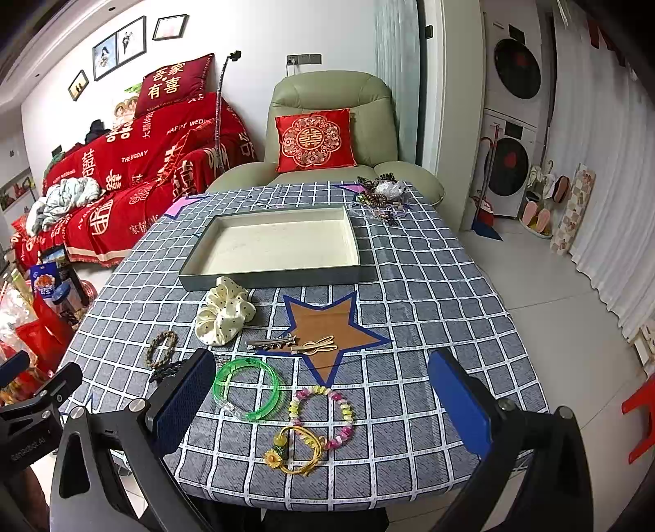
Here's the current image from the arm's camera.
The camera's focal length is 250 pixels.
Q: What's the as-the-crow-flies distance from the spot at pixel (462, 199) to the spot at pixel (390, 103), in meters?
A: 0.74 meters.
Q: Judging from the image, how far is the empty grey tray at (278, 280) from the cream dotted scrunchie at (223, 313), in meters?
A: 0.10 meters.
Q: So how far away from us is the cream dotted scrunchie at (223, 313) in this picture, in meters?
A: 0.30 meters.
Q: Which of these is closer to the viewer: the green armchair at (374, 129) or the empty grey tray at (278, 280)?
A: The empty grey tray.
